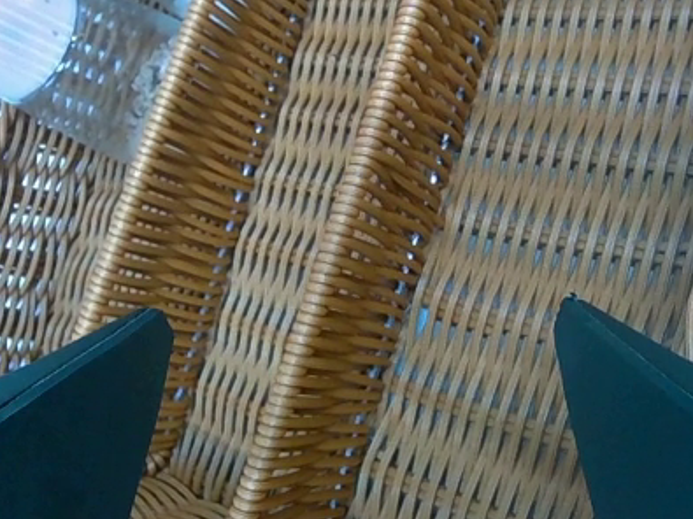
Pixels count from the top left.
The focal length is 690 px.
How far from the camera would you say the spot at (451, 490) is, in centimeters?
21.1 centimeters
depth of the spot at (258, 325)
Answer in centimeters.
26.2 centimeters
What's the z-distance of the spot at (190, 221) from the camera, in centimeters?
25.6 centimeters
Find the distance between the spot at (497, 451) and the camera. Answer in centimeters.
20.6 centimeters
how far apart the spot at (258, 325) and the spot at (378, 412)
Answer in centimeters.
6.0 centimeters
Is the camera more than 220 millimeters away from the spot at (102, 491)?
no
